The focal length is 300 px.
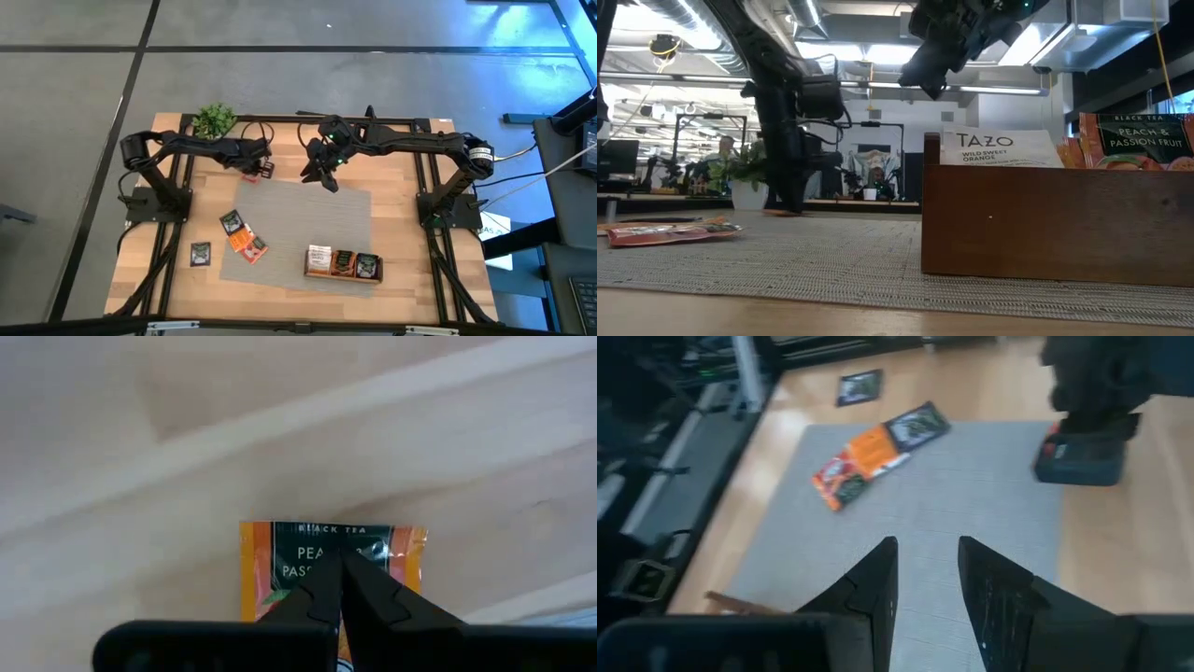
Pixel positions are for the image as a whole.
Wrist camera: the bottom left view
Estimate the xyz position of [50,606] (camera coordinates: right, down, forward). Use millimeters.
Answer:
(-86, 34, 102)

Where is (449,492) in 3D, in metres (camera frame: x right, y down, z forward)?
(0.053, -0.005, 0.108)

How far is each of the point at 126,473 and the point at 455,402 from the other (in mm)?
117

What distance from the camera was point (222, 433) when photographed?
103 mm

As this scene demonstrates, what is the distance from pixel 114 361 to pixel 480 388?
0.127 meters

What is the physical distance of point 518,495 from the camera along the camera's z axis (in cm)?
10.9

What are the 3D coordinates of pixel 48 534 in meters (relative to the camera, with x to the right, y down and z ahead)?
(-0.086, 0.009, 0.101)

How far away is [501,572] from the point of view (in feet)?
0.361

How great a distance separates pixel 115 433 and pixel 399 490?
0.326 ft

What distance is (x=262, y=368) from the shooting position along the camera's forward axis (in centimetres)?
10.3

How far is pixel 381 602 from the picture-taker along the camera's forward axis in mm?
66

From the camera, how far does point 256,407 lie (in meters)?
0.103

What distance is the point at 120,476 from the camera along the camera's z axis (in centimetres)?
10.2

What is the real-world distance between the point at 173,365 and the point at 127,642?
0.309 ft

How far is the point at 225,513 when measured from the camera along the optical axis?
104 mm

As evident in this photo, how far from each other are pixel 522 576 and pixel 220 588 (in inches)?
4.33

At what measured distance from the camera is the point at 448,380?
10.6 centimetres

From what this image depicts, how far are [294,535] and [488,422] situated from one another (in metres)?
0.081
